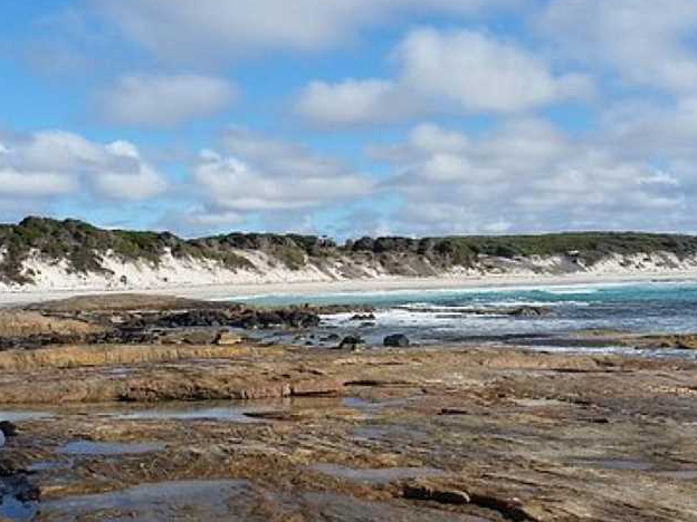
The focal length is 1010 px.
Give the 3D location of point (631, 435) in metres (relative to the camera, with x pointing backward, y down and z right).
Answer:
(-15.61, 2.73, 4.41)

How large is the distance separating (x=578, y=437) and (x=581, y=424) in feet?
4.07

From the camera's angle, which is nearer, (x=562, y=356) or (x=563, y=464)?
(x=563, y=464)

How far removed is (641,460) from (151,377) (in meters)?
11.1

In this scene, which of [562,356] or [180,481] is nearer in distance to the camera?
[180,481]

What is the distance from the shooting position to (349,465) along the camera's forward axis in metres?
13.5

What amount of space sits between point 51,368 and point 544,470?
14.6m

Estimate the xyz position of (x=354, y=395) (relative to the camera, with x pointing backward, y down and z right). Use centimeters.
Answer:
(-2068, 276, 13)

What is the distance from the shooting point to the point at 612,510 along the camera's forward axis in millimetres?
10900

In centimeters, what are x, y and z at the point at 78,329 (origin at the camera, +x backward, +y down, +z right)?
(-3995, 271, -1061)

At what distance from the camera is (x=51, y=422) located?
1694 cm

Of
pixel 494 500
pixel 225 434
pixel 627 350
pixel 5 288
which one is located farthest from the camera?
pixel 5 288

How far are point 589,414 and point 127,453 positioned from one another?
818cm

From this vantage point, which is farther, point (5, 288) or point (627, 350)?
point (5, 288)

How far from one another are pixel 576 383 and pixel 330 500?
36.9 feet

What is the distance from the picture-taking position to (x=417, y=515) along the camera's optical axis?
10973 millimetres

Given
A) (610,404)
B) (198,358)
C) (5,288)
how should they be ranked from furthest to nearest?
(5,288) → (198,358) → (610,404)

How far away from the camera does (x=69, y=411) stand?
19052mm

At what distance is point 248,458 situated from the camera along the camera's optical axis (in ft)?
44.7

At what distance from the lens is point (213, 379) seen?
2115 centimetres

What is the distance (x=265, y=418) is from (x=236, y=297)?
61005mm

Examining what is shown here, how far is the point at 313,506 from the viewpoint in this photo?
447 inches

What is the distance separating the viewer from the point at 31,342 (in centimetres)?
3357
